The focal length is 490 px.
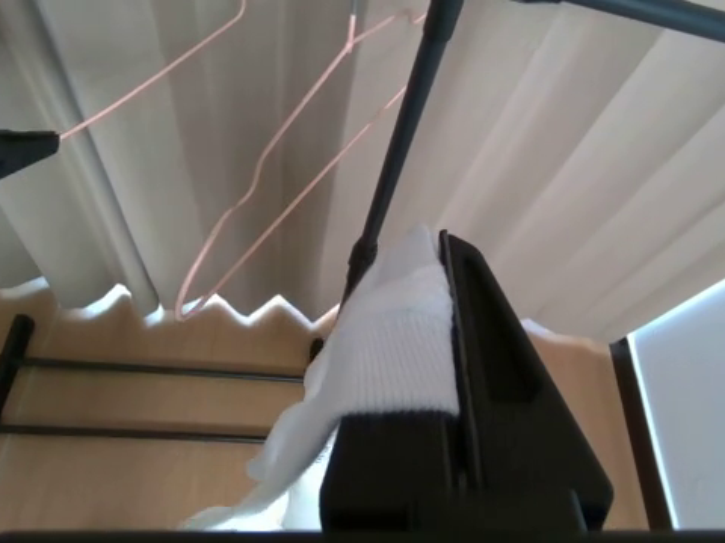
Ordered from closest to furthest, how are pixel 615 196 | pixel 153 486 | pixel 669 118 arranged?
pixel 669 118 < pixel 615 196 < pixel 153 486

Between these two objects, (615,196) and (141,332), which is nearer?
(615,196)

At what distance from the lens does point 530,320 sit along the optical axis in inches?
60.13

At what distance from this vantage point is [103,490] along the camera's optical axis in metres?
1.169

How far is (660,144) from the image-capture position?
2.698 ft

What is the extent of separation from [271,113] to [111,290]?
0.766m

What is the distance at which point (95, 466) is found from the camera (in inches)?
46.91

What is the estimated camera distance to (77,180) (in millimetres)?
868

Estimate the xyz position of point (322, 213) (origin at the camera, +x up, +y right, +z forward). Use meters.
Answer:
(0.118, -0.078, 1.003)

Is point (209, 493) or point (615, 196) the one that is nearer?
point (615, 196)

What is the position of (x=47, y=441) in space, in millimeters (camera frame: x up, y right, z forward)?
(-403, -743, 1202)

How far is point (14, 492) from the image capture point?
114.2 centimetres

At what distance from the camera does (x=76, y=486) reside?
3.825 ft

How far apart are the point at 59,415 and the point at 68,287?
0.314m

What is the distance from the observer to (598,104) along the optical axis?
75.2cm

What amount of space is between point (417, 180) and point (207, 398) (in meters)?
0.813

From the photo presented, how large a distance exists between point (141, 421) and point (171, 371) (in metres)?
0.139

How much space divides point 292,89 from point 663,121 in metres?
0.607

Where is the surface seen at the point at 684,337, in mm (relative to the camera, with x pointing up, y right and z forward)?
(-180, 885, 1267)

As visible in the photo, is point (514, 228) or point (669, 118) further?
point (514, 228)

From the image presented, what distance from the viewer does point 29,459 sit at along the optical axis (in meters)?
1.178

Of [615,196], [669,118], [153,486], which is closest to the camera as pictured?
[669,118]

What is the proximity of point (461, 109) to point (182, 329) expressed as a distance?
39.32 inches
